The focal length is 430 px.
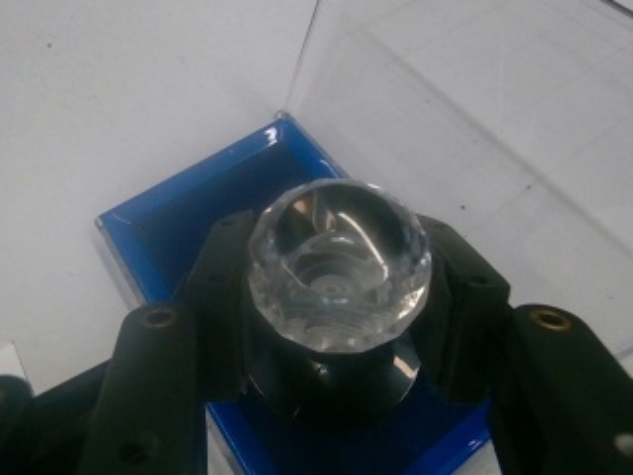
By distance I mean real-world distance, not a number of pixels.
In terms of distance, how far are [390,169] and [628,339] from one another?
10.4cm

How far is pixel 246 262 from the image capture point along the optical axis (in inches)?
3.35

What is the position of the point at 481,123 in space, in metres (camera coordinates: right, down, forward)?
(0.075, -0.052, 0.199)

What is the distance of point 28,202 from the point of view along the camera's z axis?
6.80 inches

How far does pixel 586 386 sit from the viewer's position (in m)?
0.057

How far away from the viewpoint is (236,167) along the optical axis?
6.52 inches

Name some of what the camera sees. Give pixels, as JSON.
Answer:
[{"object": "clear-knobbed stamp", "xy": [337, 266]}]

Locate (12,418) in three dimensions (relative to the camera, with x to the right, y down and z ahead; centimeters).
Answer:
(-3.8, 2.3, 5.2)

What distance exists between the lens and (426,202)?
177 mm

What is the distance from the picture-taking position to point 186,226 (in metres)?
0.153

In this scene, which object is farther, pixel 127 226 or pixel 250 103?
pixel 250 103

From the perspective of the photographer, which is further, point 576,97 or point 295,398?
point 576,97

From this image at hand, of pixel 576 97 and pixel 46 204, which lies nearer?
pixel 46 204

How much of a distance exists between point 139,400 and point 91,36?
234 mm

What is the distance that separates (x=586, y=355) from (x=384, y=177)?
127mm

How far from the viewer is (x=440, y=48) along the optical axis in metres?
0.223

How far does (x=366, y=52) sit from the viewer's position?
221 mm

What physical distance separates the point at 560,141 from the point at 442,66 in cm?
6.6
